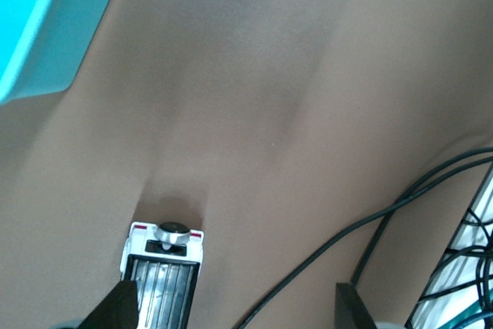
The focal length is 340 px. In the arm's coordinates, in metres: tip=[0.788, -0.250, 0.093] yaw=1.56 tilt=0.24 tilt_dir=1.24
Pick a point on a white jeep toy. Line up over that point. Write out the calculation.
White jeep toy: at (162, 292)
Where the gripper would land: (218, 226)
Offset right in the image: about -0.042 m
Offset up in the image: about -0.033 m
Image right, in the arm's axes = (cos(yaw), sin(yaw)) = (cos(1.56), sin(1.56)) = (0.011, 1.000)
Image up, in the arm's axes = (-sin(yaw), cos(yaw)) = (-1.000, 0.011)
Move = offset right * image right + offset up * image up = -0.042 * (0.011, 1.000) + (-0.033) * (-1.000, 0.011) = (0.033, -0.042) m
Goal = tip + move = (0.788, -0.250) + (0.033, -0.042) = (0.821, -0.292) m
Distance to move = sqrt(0.033^2 + (-0.042)^2) = 0.053 m
Lined up already (within 0.02 m)? 0.053 >= 0.02, so no
